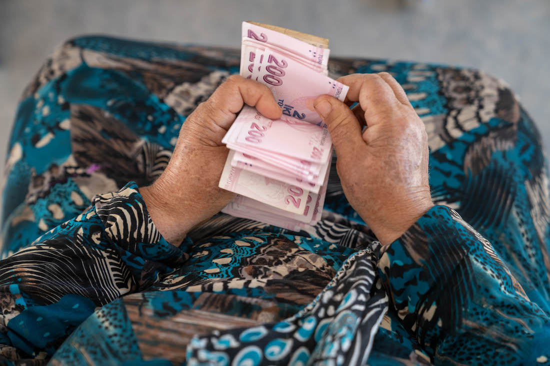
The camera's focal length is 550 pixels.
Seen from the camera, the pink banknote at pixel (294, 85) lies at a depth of 41 cm.
